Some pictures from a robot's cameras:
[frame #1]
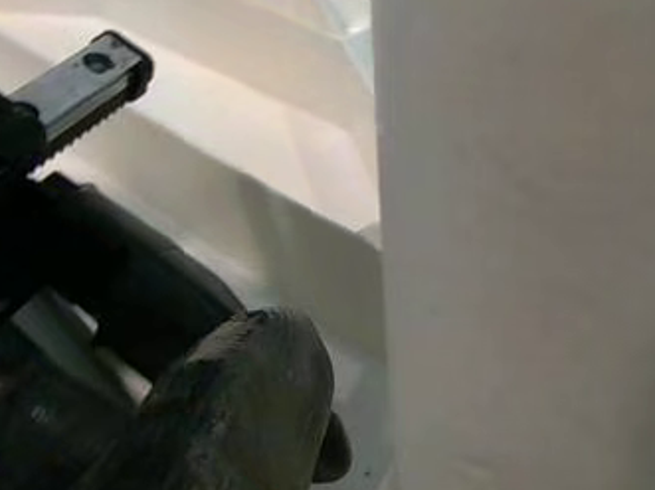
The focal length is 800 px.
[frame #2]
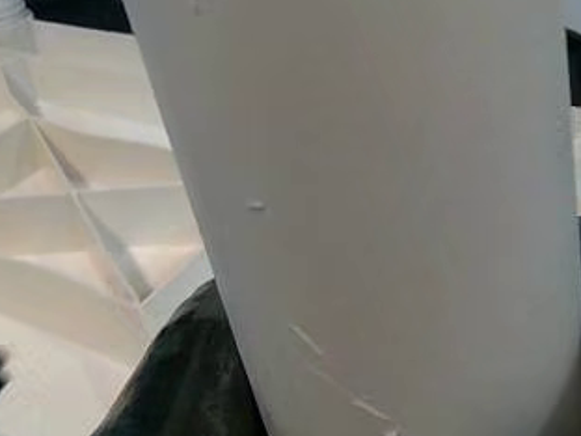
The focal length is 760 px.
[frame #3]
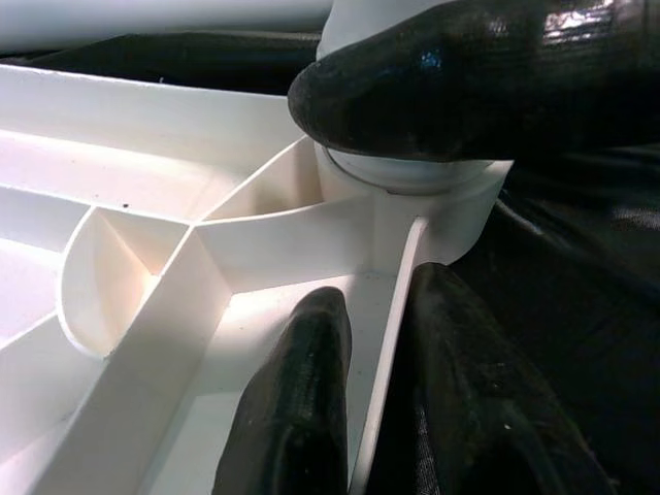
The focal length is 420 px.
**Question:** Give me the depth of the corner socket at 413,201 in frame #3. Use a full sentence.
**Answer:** The depth of the corner socket at 413,201 in frame #3 is 103 mm.

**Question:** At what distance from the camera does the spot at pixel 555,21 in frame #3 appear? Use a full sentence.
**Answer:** The spot at pixel 555,21 in frame #3 appears at a camera distance of 55 mm.

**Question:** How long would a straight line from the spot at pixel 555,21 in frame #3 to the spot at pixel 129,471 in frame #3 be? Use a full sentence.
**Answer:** The distance separating the spot at pixel 555,21 in frame #3 and the spot at pixel 129,471 in frame #3 is roughly 123 mm.

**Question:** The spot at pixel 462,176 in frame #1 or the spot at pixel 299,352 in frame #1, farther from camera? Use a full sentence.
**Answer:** For the spot at pixel 462,176 in frame #1 versus the spot at pixel 299,352 in frame #1, the deeper object is the spot at pixel 299,352 in frame #1.

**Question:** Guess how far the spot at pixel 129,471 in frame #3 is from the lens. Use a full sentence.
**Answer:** From where the picture was taken, the spot at pixel 129,471 in frame #3 is about 99 mm away.

